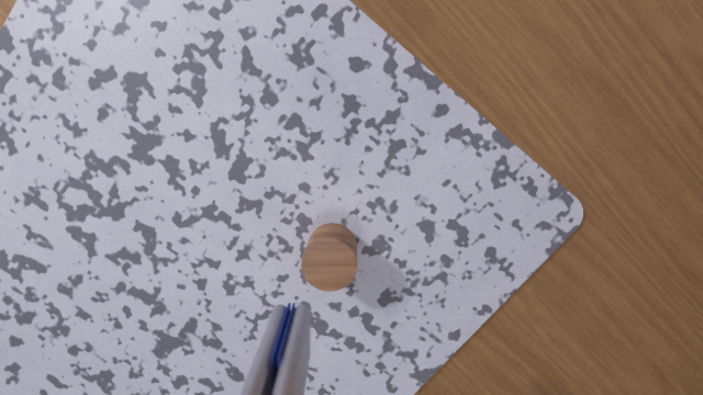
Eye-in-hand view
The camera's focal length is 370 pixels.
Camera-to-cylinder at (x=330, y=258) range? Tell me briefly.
The camera is 19.4 centimetres from the cylinder at (x=330, y=258).

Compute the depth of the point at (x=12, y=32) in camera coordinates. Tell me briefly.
It's about 19.9 centimetres away.

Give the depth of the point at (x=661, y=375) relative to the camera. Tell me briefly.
It's roughly 24.4 centimetres from the lens.

